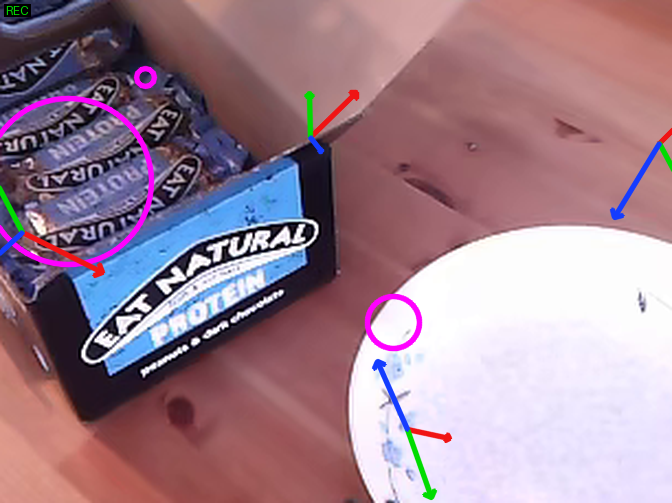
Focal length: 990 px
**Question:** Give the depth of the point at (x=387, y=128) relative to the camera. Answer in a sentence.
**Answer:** That's 56.3 cm.

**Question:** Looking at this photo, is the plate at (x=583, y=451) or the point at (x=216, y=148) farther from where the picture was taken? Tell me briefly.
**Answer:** The point at (x=216, y=148), I'd say.

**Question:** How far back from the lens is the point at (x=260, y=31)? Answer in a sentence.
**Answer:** I'd say 46.9 cm.

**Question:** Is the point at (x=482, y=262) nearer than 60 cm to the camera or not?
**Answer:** Yes.

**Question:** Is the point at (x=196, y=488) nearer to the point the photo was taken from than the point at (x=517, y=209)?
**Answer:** Yes.

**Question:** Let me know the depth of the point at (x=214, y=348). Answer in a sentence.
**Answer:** Its depth is about 46.0 cm.

